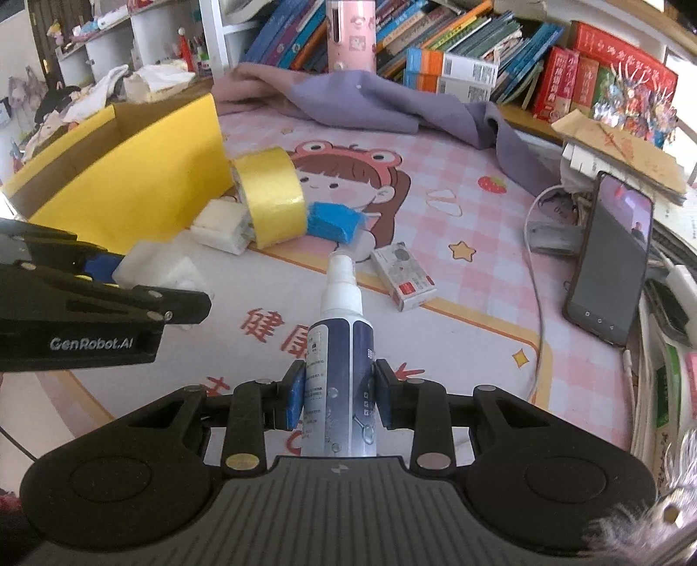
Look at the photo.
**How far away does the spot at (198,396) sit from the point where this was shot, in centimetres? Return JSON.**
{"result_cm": 8.0}

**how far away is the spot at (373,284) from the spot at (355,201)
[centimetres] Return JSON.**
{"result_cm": 10.9}

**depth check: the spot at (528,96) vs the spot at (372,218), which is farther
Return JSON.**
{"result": "spot at (528,96)"}

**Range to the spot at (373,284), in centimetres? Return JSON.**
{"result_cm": 25.1}

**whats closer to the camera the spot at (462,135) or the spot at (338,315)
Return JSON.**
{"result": "spot at (338,315)"}

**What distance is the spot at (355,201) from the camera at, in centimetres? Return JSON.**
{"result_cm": 31.9}

